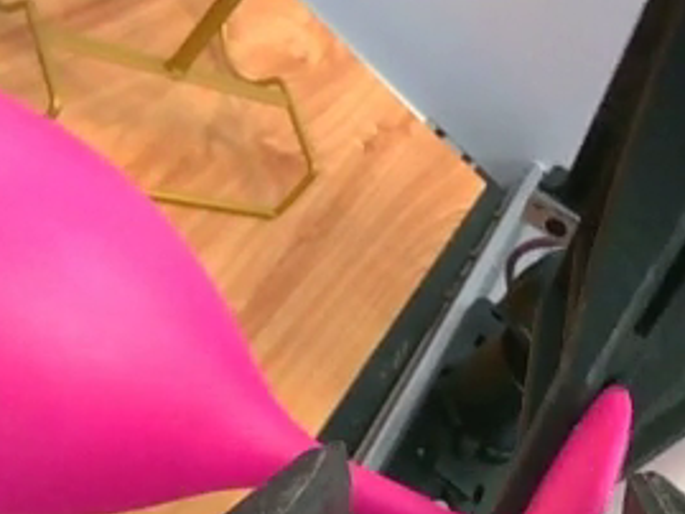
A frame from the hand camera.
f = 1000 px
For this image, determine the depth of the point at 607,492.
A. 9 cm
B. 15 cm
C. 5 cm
B. 15 cm

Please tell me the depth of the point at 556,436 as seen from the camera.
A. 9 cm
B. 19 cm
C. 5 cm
B. 19 cm

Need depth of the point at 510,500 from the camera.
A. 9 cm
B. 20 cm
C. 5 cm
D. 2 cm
B. 20 cm

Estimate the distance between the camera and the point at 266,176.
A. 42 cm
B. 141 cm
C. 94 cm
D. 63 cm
D. 63 cm

